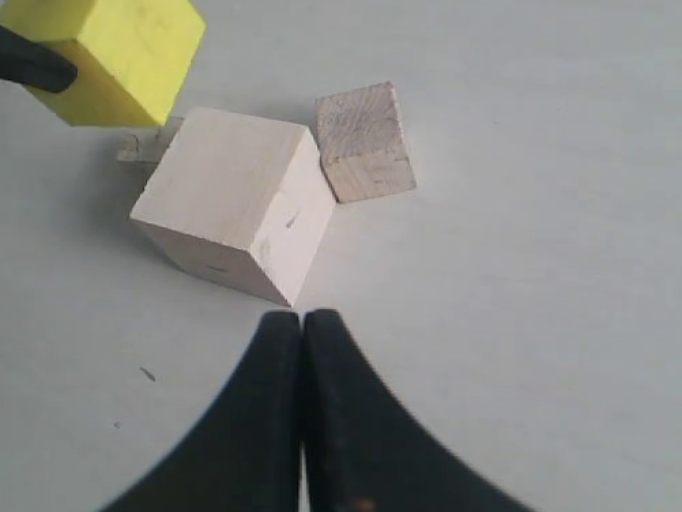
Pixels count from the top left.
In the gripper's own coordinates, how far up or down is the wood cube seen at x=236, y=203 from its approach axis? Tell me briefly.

Go 0.067 meters down.

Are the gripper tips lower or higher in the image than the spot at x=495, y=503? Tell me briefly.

In the image, the gripper tips appear higher than the spot at x=495, y=503.

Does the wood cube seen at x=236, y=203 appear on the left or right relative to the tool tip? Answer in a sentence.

For alignment with the wood cube seen at x=236, y=203, the direction of travel is left.

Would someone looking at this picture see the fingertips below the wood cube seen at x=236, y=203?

Yes.

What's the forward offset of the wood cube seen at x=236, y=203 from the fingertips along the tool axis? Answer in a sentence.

The forward distance from the fingertips along the gripper's pointing direction to the wood cube seen at x=236, y=203 is 0.230 meters.

